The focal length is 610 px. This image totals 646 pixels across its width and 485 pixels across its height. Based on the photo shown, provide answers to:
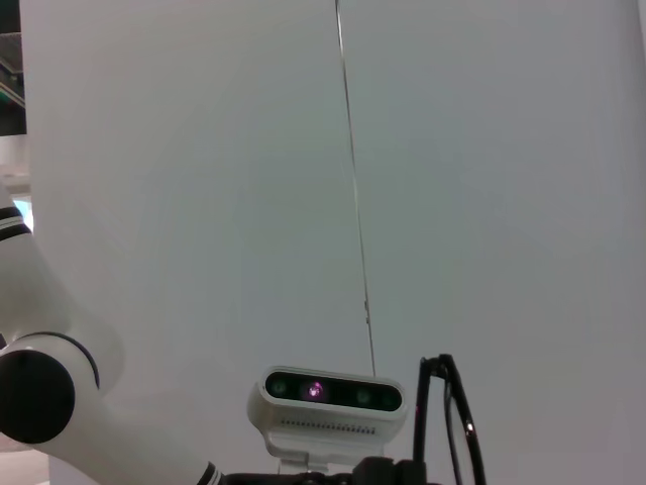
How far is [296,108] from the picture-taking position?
2.617 ft

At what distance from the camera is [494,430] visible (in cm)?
77.4

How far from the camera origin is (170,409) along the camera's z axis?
77.3 cm

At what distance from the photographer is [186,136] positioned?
79.5 centimetres

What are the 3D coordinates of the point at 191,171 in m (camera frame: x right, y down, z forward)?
(-0.179, -0.094, 0.793)

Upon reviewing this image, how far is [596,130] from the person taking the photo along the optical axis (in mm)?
787

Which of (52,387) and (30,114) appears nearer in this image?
(52,387)

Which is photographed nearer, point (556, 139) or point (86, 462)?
point (86, 462)

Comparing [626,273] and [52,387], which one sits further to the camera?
[626,273]

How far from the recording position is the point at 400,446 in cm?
77.9

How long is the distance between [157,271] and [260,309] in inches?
5.52

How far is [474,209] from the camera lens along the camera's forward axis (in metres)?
0.789

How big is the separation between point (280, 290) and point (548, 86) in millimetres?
433

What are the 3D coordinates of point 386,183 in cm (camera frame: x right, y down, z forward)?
(7.3, -7.9, 79.2)

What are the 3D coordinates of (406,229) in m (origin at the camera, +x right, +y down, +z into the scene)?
(0.099, -0.018, 0.788)

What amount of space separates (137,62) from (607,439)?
765 mm

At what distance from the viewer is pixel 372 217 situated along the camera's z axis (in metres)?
0.789

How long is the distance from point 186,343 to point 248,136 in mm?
276

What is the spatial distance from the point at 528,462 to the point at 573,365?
13.4 centimetres

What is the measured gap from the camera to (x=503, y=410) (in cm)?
77.6

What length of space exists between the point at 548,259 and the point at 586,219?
0.228ft
